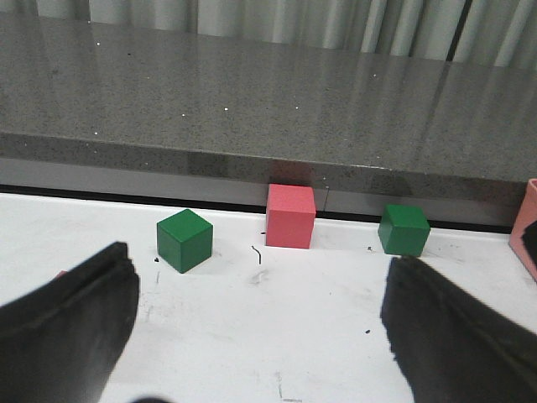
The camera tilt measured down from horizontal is 35 degrees.
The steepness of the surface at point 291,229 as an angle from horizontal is 89 degrees.
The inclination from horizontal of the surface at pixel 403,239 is 90 degrees.
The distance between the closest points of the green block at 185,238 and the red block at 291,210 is 6.9 centimetres.
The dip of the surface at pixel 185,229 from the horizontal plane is 1 degree.
